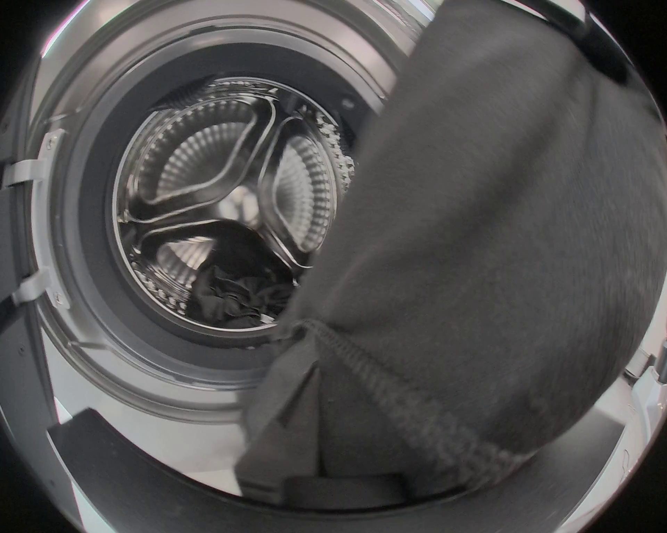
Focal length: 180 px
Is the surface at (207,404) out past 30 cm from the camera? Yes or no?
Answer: no
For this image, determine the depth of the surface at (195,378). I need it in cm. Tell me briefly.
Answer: Depth: 13.3 cm.
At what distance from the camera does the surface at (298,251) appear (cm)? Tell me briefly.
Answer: Its depth is about 46.0 cm.
